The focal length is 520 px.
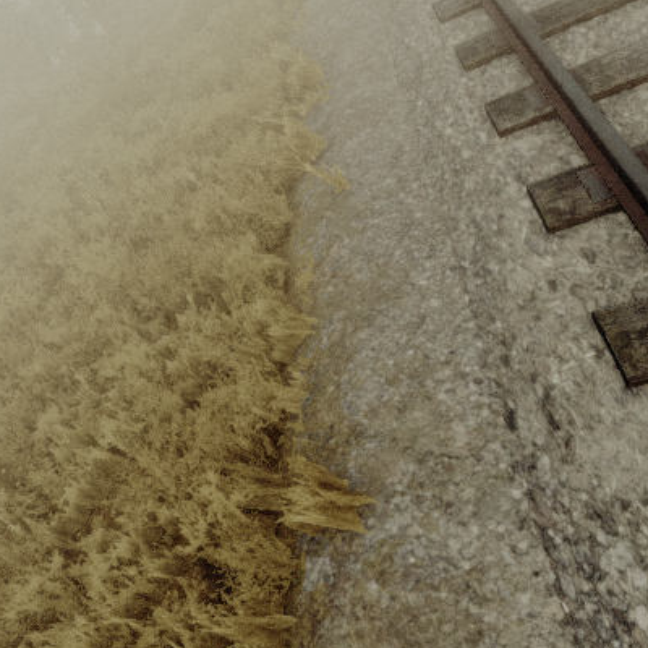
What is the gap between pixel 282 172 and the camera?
637 cm

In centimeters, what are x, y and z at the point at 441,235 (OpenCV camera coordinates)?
(86, -62, 405)

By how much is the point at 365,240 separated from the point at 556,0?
2.99m

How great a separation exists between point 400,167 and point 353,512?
126 inches

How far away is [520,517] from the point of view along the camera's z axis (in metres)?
2.46

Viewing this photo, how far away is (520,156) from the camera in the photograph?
409cm

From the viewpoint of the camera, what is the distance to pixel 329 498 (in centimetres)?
251

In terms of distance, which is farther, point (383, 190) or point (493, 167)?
point (383, 190)

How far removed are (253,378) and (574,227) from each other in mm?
2291

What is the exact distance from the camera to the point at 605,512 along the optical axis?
2.25 m

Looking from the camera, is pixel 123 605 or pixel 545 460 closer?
pixel 545 460

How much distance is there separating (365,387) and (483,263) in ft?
3.77

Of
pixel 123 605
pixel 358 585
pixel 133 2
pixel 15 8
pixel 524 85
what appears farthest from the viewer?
pixel 15 8

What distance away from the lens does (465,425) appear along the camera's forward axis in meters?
2.91

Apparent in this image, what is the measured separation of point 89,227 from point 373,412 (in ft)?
18.9

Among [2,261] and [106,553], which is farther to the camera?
[2,261]

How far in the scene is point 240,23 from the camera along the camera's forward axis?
960cm

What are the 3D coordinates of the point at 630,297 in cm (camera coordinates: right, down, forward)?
(163, -12, 294)

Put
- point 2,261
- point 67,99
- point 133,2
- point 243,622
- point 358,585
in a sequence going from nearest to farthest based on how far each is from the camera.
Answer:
1. point 358,585
2. point 243,622
3. point 2,261
4. point 67,99
5. point 133,2

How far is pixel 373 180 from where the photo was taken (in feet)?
16.0

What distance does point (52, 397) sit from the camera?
5113mm

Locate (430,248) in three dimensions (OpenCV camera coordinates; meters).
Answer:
(0.77, -0.52, 4.01)

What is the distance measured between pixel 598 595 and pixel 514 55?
15.1 ft
